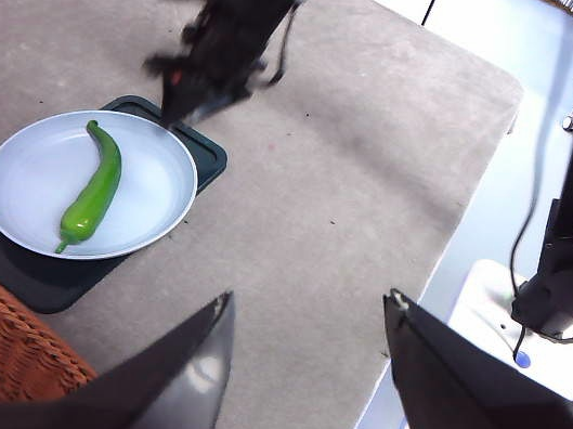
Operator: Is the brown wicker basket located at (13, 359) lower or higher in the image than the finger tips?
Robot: lower
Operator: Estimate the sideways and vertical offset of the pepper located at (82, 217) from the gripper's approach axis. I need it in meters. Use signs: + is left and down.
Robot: [0.218, 0.102]
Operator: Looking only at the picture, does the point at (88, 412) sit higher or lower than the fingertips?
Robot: lower
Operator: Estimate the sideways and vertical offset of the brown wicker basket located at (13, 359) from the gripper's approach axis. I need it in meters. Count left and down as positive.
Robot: [0.228, 0.170]
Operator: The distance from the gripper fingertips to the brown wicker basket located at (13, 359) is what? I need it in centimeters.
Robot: 34.7
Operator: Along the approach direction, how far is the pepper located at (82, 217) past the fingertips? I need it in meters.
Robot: 0.324
